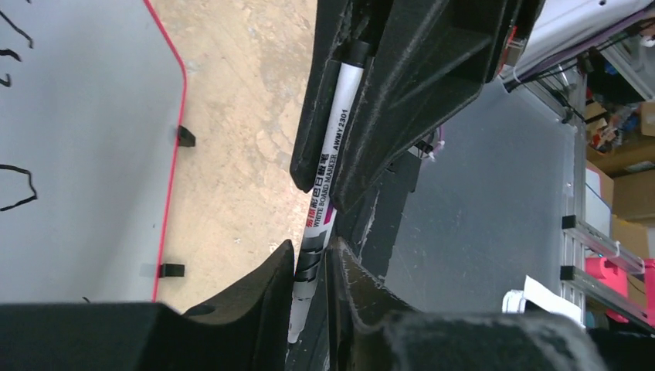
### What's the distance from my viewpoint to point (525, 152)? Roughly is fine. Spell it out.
seventy-one centimetres

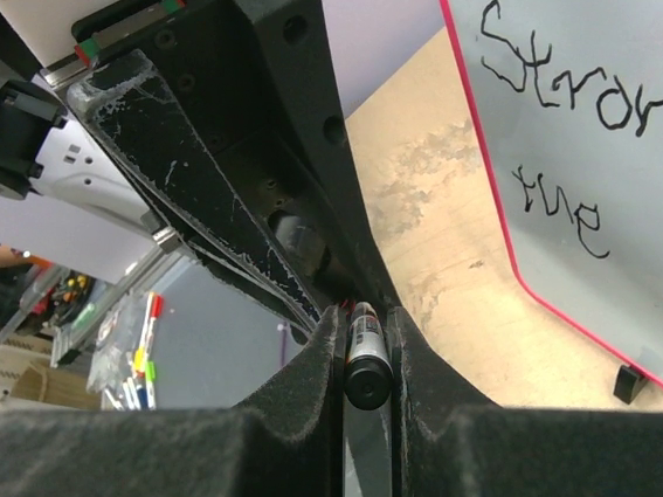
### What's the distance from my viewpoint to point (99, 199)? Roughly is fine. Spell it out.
forty-eight centimetres

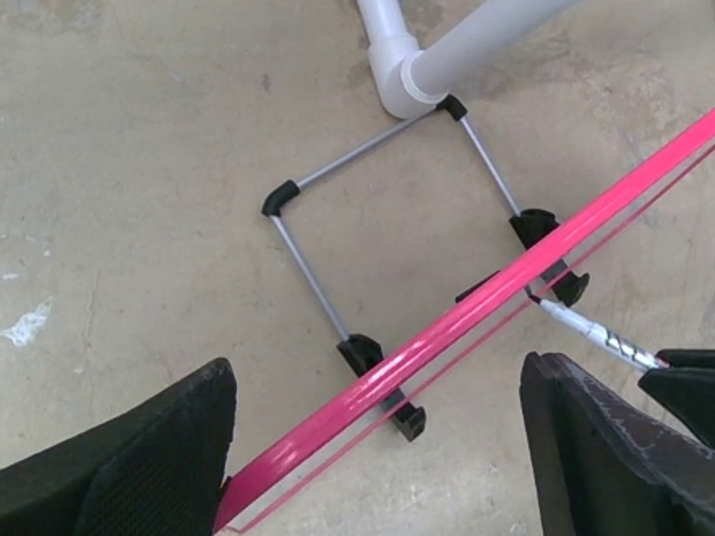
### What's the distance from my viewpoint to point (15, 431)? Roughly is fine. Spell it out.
thirty-eight centimetres

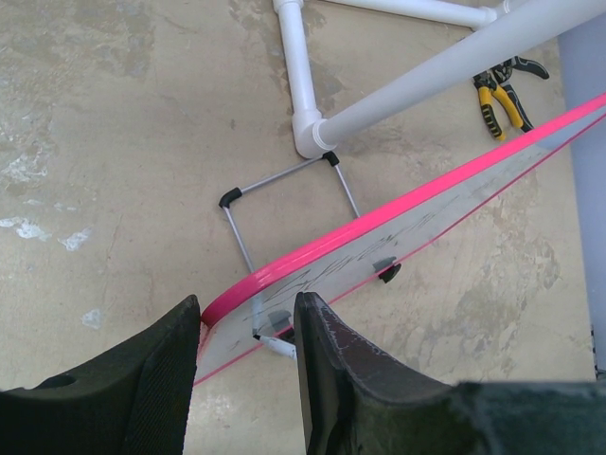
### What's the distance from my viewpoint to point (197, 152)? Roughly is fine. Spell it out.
forty centimetres

